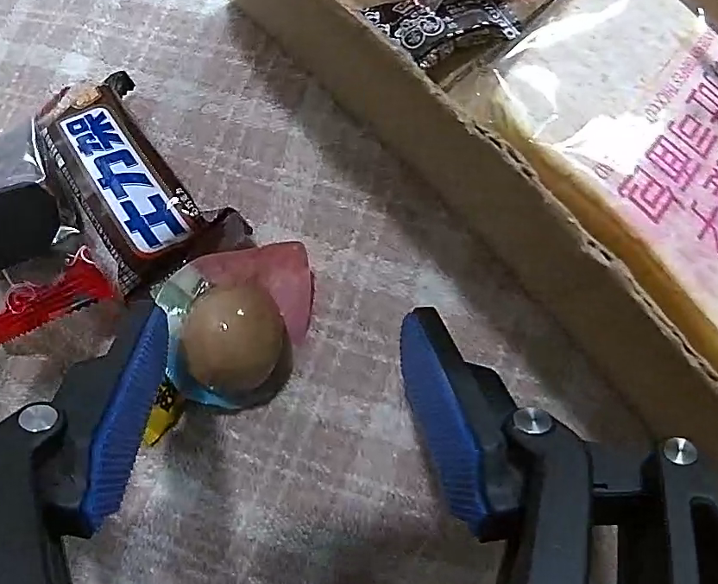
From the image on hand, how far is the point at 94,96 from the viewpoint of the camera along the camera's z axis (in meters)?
0.139

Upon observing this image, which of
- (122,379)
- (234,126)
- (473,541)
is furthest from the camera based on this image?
(234,126)

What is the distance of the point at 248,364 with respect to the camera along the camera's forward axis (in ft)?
0.419

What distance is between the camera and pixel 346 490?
13.7 centimetres

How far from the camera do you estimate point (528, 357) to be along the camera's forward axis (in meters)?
0.143

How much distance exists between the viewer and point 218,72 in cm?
16.0

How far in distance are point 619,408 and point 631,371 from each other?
32 millimetres

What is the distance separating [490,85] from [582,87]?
0.077 feet

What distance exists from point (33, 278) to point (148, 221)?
39mm

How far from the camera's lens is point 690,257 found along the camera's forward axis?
0.337 feet

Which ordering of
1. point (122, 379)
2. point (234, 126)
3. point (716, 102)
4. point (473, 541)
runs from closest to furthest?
point (122, 379), point (716, 102), point (473, 541), point (234, 126)

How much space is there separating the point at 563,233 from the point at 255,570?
115 millimetres

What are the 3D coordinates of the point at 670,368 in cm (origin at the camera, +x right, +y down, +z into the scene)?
(6.0, 1.8, 9.0)

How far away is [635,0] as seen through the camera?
0.396 ft

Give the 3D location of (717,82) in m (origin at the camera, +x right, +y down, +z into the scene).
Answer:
(0.100, -0.049, 0.112)

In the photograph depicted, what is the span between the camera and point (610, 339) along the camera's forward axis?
11.0 cm

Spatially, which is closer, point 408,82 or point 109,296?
point 408,82

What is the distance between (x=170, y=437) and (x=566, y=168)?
123 millimetres

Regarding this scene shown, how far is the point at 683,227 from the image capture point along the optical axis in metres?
0.101

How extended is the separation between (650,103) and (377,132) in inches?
3.06

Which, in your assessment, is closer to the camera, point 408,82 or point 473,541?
point 408,82

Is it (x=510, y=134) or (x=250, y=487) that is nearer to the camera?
(x=510, y=134)

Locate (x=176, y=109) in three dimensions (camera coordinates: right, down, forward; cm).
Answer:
(-5.9, -5.9, 15.8)
